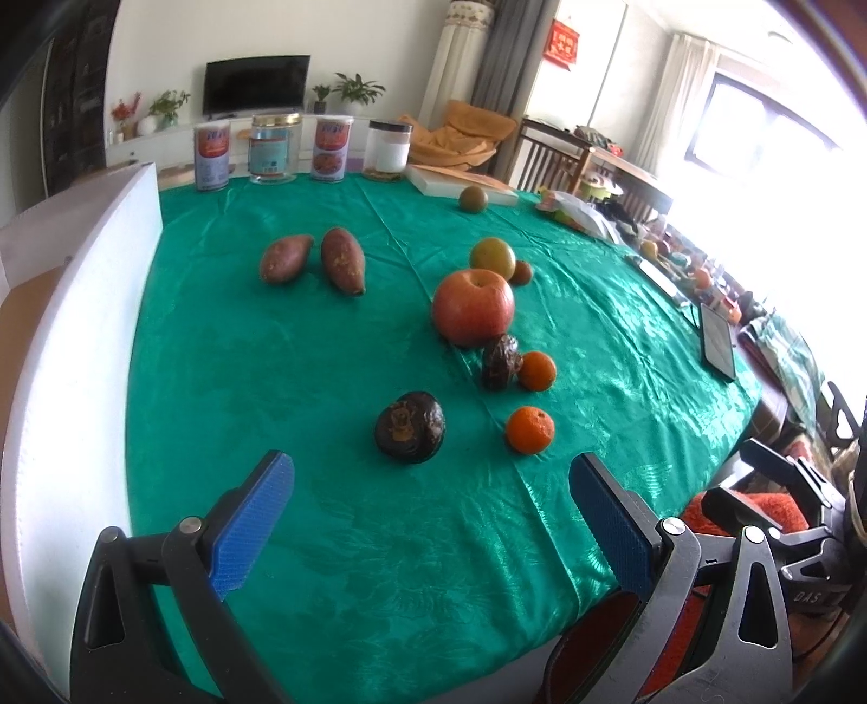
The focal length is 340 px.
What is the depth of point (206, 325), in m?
0.23
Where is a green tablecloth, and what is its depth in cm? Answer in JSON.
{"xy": [325, 569], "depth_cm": 14.0}
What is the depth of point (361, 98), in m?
2.11
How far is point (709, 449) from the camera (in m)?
0.26
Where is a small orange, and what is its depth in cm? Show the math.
Position in the image: (538, 370)
Endpoints: (533, 391), (542, 352)
Apparent size = sqrt((542 - 533)**2 + (391 - 352)**2) = 40 px
Physical size ~ 3.1 cm
Depth = focal length * physical size / apparent size = 340 * 3.1 / 40 = 26.4 cm
